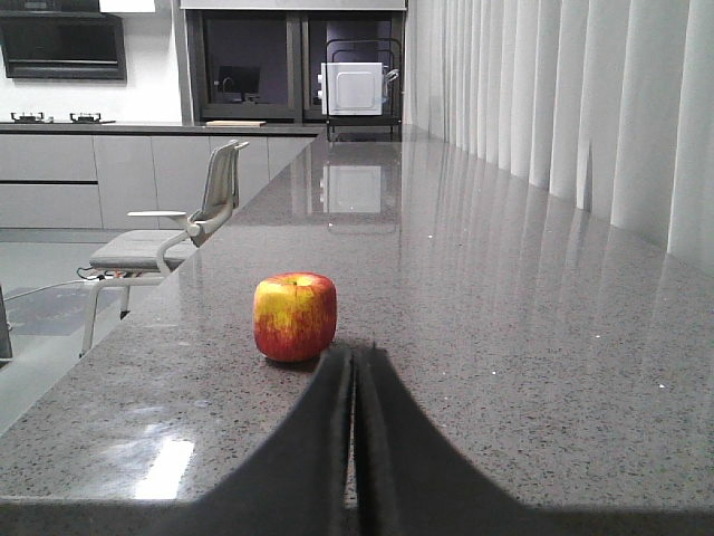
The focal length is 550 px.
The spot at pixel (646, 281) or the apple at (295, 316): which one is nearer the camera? the apple at (295, 316)
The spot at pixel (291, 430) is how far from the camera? 0.085 metres
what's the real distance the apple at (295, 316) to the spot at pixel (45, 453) 0.180 metres
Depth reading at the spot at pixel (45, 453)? 0.333 metres
